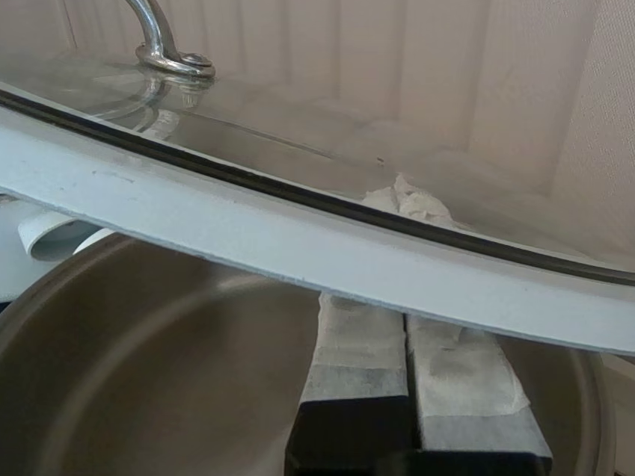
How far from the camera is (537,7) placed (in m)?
0.304

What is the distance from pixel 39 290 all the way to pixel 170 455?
0.427ft

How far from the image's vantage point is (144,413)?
1.087 ft

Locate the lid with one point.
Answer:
(249,217)

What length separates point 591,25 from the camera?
0.931 feet

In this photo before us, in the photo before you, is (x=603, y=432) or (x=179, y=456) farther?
(x=179, y=456)

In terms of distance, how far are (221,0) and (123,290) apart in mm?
362

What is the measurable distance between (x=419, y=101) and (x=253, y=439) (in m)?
0.293

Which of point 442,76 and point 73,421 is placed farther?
point 442,76

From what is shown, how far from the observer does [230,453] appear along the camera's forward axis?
316 mm

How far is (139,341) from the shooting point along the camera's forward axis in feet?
1.157

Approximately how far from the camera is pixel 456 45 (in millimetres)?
357

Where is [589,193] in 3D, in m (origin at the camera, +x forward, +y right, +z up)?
(0.327, 0.194, 0.032)

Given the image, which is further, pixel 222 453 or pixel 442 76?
pixel 442 76

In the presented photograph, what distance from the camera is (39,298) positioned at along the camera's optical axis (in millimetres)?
295

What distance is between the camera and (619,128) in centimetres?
29.5

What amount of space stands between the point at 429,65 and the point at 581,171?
0.145 m

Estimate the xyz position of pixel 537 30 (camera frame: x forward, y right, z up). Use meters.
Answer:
(0.309, 0.148, 0.140)
